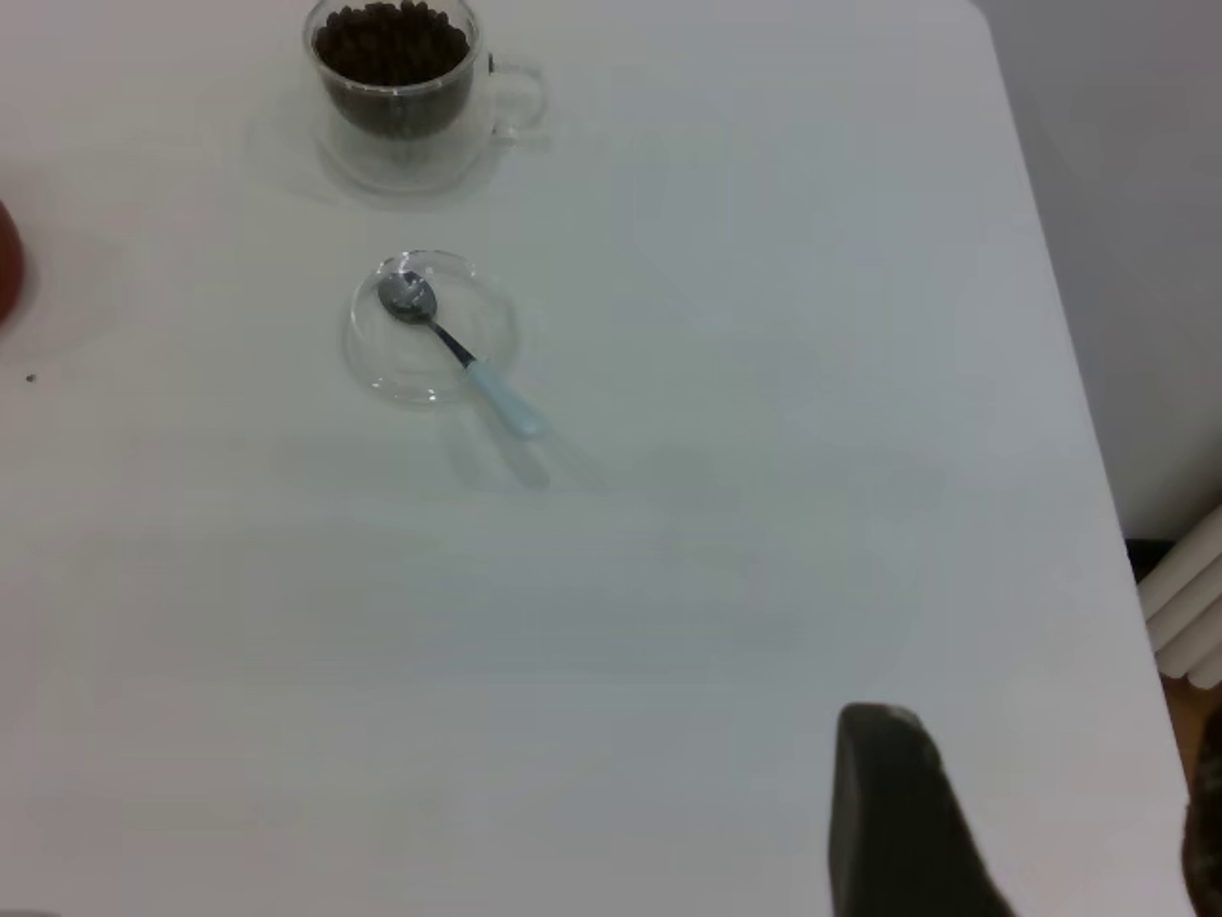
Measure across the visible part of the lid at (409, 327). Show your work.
True size ≈ 8.3 cm
Edges: (346, 327), (516, 327)
Size in pixels = 516 - 346 = 170 px
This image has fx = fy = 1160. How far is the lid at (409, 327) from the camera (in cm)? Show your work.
Depth = focal length × true size / size in pixels = 1160 × 8.3 / 170 = 56.6 cm
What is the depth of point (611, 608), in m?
0.501
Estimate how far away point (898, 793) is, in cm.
10.2
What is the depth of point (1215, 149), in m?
0.897
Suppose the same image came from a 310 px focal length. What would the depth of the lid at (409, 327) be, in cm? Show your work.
Depth = focal length × true size / size in pixels = 310 × 8.3 / 170 = 15.1 cm
